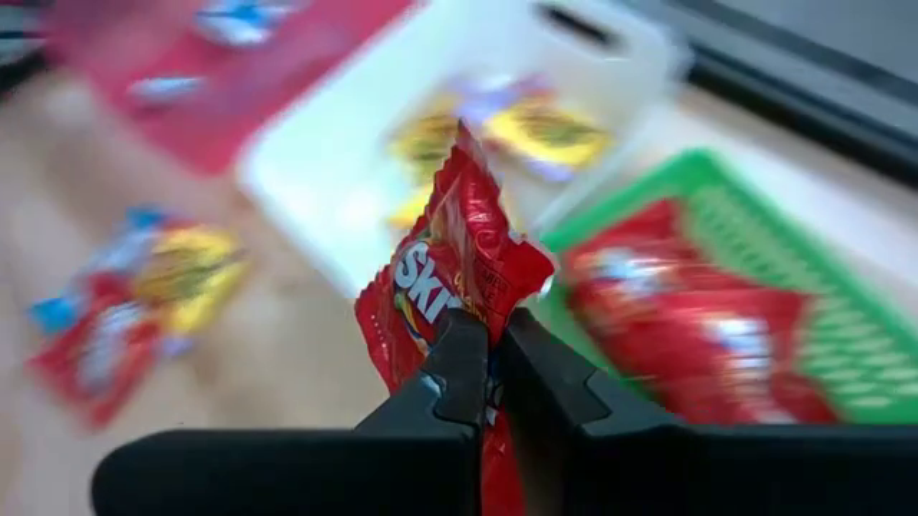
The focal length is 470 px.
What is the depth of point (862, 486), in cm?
3.5
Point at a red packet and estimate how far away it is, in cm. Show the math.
Position in the image: (96, 360)
Endpoints: (62, 398), (135, 302)
Size in the image = √((135 - 62)² + (398 - 302)²) = 121 px
Physical size ≈ 7.3 cm
Depth = focal length · physical size / size in the image = 470 · 7.3 / 121 = 28.4 cm
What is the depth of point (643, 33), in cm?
23.5
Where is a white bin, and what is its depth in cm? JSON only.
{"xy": [323, 177], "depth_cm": 28.0}
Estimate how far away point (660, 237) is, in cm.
22.8
